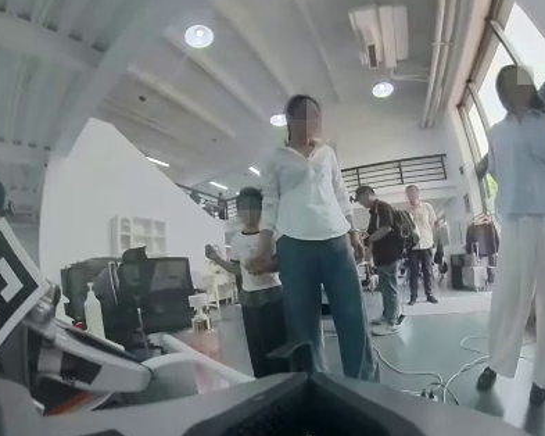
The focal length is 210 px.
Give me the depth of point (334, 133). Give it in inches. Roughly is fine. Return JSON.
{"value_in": 223}
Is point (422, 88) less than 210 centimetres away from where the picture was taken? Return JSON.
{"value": false}
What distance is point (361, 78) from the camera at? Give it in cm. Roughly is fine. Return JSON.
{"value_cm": 457}
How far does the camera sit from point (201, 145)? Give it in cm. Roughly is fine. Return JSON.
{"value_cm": 719}
